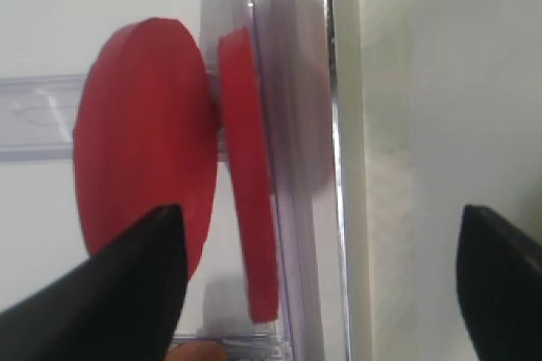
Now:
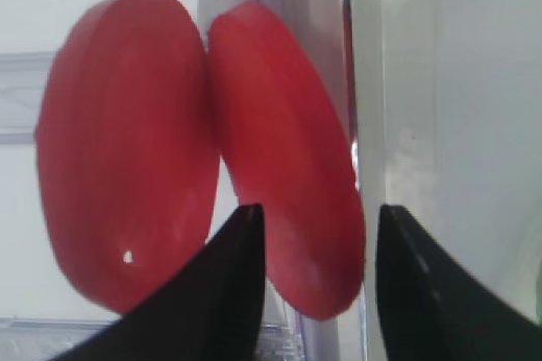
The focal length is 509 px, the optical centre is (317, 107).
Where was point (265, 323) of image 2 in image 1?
[254, 333]
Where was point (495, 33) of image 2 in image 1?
[459, 58]
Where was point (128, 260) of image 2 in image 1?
moved
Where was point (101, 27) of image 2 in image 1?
[128, 48]
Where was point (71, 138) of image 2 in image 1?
[105, 138]
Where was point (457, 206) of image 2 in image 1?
[430, 212]
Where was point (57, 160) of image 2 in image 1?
[94, 156]
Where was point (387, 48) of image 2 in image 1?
[366, 70]
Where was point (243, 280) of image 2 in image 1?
on the gripper
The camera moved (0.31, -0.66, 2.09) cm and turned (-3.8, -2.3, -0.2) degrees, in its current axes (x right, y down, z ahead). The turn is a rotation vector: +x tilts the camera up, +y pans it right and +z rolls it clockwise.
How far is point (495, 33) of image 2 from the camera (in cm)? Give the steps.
In image 1: (459, 58)
Lens distortion: small
Without the rotation = (459, 58) rotated by (3.8, 2.3, 0.2) degrees = (483, 23)
Parallax in x = 483 − 495 = -12 px
Pixels from centre = 483 − 317 = 166 px
Depth = (focal length × move right − pixels from centre × move ahead) / parallax = (509 × 0.31 − 166 × 2.09) / (-12) = (157.79 − 346.94) / (-12) = -189.15 / (-12) = 15.8 cm
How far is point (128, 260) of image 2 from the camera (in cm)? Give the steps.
In image 1: it moved, so can't triangulate
Estimated depth ≈ 10.7 cm
